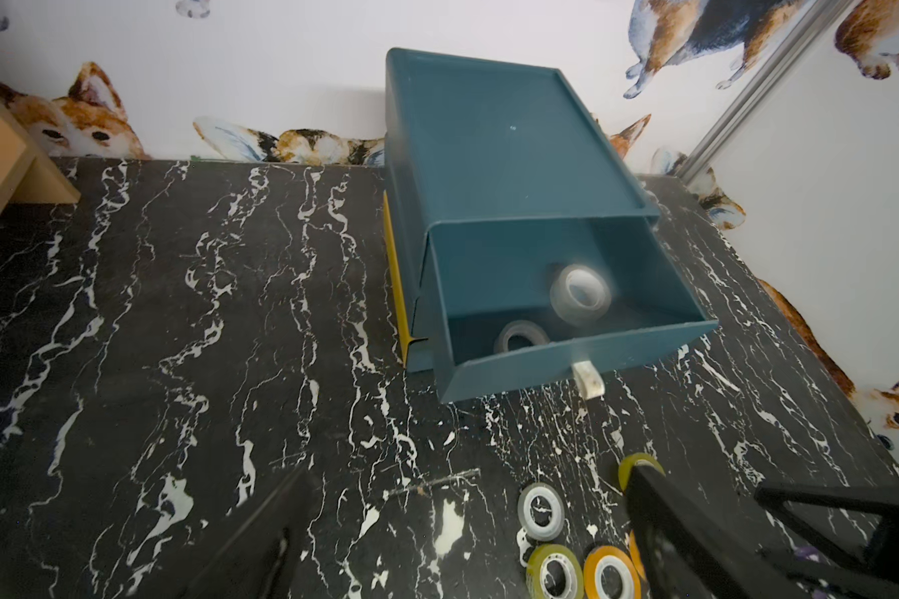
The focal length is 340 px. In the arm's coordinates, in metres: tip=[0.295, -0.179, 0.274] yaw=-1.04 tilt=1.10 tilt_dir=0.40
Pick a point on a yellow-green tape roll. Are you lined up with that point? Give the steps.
Yellow-green tape roll: at (546, 554)
Where the gripper would land, going straight down: (400, 528)
Offset right in the image ≈ 0.133 m
Offset up in the image ≈ -0.019 m
Image right, in the arm's axes = (cos(yaw), sin(yaw)) = (cos(-1.04), sin(-1.04)) = (0.506, -0.862)
Image up, in the arm's axes = (-sin(yaw), cos(yaw)) = (0.862, 0.506)
Move = offset right × image right + offset up × image up = 0.133 × (0.506, -0.862) + (-0.019) × (0.862, 0.506) = (0.051, -0.124) m
New position = tip + move = (0.295, -0.179) + (0.051, -0.124) = (0.346, -0.303) m
Distance to move = √(0.051² + (-0.124)²) = 0.134 m
Lined up (within 0.02 m)? 0.134 ≥ 0.02, so no
